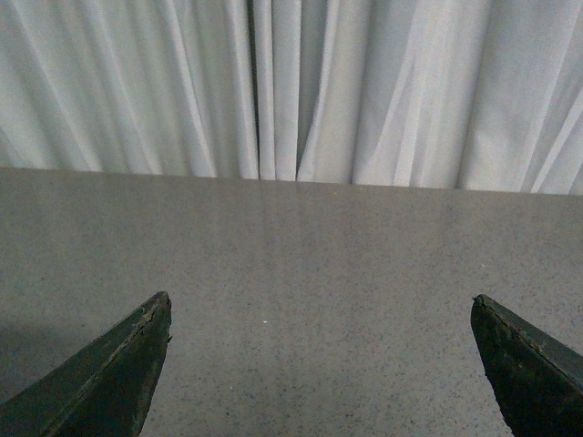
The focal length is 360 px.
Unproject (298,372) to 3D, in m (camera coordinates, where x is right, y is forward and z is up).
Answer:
(0.006, 0.335, -0.139)

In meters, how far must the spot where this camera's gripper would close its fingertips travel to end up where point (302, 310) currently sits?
0.31

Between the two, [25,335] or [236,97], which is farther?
[236,97]

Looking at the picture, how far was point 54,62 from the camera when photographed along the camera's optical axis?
648 mm

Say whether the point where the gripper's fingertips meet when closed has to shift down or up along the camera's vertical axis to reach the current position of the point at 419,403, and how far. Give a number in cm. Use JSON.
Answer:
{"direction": "down", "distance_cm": 13.1}

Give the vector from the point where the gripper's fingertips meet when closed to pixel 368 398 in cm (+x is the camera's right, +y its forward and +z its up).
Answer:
(5.8, 21.1, -12.9)

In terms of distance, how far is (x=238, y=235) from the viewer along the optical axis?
1.762 ft

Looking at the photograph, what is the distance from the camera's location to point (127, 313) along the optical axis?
0.41 m

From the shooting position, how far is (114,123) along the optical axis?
2.324ft

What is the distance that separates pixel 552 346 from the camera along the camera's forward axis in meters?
0.08

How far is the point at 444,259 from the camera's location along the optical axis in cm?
47.1

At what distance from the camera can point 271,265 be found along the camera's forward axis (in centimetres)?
47.3

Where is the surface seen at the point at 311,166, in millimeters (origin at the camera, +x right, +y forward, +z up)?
(36, 657, 103)

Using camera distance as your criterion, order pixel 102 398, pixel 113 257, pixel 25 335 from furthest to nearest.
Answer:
pixel 113 257 → pixel 25 335 → pixel 102 398

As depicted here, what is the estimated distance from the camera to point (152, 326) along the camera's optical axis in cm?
8.5

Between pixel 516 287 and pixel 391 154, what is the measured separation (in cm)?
27.9

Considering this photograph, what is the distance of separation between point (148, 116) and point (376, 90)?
16.71 inches

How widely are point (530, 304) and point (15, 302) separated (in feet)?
1.95

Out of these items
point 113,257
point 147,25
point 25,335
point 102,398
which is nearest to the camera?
point 102,398

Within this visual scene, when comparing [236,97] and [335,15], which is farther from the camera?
[236,97]

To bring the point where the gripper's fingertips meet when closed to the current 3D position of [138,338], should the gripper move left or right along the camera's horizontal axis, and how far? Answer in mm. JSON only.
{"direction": "left", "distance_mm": 42}

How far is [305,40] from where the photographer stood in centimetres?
53.9

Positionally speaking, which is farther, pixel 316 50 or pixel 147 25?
pixel 147 25

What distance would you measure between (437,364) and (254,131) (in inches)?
18.52

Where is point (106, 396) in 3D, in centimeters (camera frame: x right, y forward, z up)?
(-3.6, 7.0, -3.4)

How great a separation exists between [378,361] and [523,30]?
45.9 cm

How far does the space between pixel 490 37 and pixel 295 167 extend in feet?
1.15
